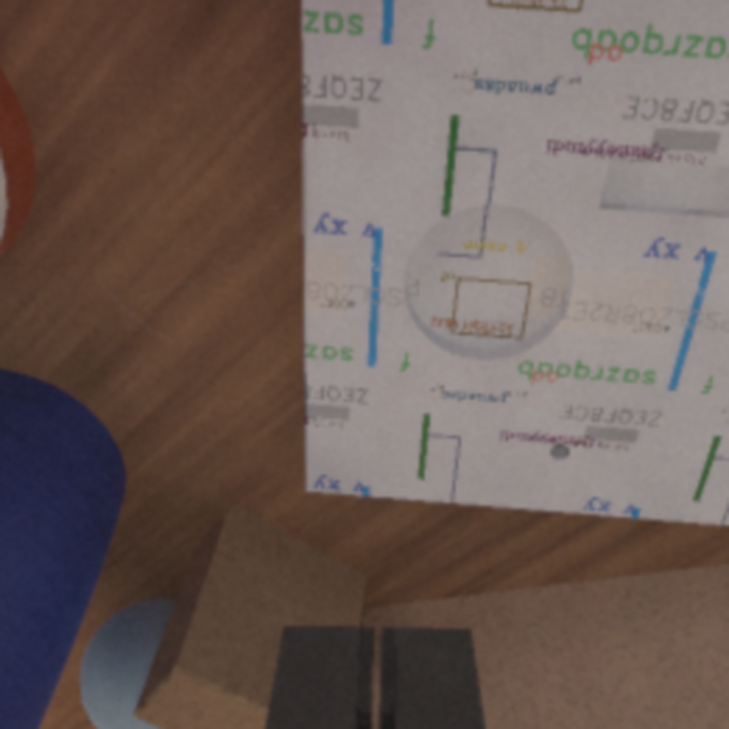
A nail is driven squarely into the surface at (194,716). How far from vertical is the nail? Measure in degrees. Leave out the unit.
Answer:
0
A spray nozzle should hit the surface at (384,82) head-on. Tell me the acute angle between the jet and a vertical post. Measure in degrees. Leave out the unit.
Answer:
0
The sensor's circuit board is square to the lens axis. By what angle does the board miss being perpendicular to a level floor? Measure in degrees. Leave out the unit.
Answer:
59
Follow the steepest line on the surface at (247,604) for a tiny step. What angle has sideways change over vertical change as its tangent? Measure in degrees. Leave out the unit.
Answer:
0
